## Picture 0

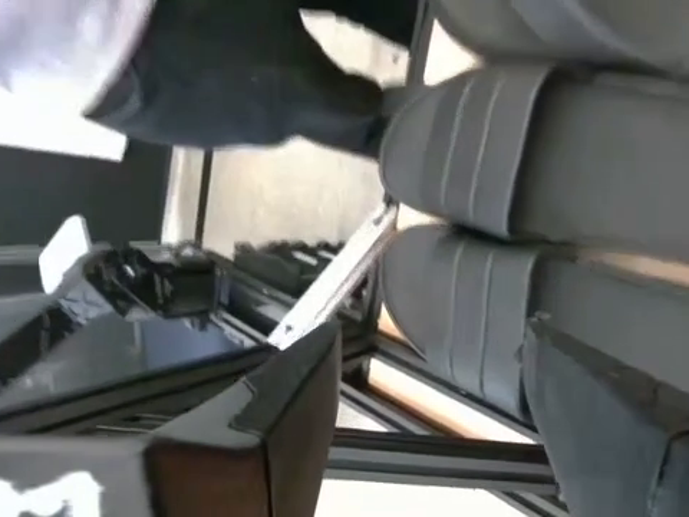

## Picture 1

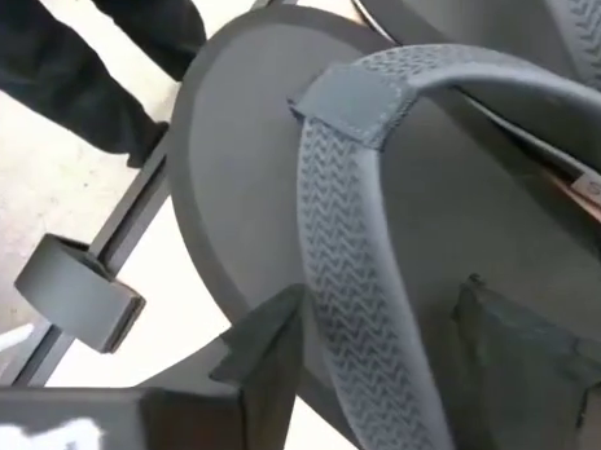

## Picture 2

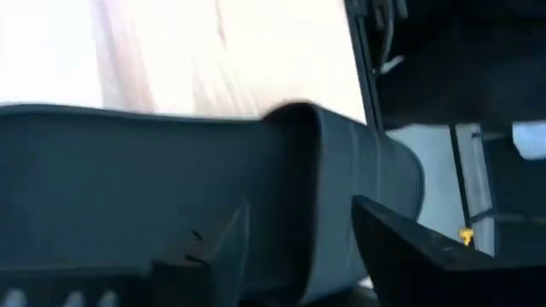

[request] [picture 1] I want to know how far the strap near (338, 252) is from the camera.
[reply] It's 93 millimetres away.
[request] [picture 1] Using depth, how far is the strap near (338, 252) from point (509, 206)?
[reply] Somewhere around 72 millimetres.
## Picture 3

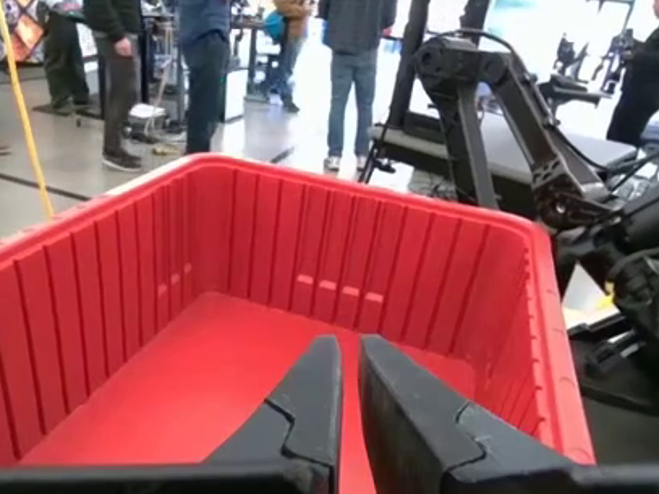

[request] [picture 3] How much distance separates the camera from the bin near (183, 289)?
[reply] Its depth is about 658 millimetres.
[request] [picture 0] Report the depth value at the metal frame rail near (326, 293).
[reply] Around 365 millimetres.
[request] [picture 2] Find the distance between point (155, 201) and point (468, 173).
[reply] I get 1999 millimetres.
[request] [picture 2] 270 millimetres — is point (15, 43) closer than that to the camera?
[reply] Yep
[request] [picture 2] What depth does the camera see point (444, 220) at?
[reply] It's 1580 millimetres away.
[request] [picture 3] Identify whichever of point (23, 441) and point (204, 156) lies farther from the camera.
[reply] Probably point (204, 156).
